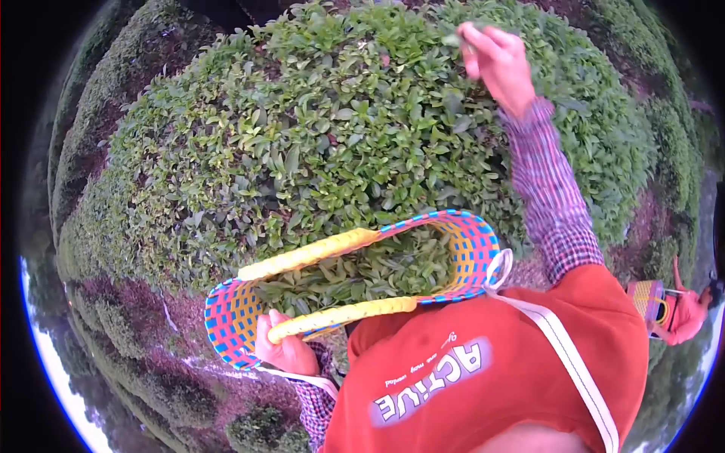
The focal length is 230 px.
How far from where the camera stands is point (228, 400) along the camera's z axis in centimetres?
180.1

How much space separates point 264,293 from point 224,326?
11.5cm

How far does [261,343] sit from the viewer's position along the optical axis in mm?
214

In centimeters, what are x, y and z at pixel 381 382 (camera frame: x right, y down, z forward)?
(0.4, 15.9, 21.5)

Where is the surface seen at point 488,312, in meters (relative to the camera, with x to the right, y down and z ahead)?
(0.135, 0.095, 0.252)

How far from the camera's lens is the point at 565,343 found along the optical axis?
10.8 cm

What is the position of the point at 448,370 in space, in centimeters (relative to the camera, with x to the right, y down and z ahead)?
(6.5, 12.4, 18.1)

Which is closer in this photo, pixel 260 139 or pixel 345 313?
pixel 345 313

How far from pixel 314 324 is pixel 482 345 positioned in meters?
0.162

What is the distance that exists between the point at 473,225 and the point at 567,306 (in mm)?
219

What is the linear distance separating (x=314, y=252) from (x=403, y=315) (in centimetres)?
25.2

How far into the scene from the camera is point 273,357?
0.221 meters

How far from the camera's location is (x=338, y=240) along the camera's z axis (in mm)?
205

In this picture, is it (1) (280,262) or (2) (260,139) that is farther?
(2) (260,139)

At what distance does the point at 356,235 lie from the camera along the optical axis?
225mm

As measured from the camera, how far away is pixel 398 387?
0.201 meters

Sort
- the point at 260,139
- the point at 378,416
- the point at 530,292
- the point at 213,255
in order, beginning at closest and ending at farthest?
the point at 378,416
the point at 530,292
the point at 260,139
the point at 213,255

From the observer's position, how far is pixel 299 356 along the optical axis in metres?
0.225

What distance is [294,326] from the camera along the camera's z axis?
0.173 metres

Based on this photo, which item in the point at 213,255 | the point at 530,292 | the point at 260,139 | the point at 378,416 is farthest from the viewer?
the point at 213,255

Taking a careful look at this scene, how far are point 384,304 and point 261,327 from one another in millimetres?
142

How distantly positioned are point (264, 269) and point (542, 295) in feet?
0.945
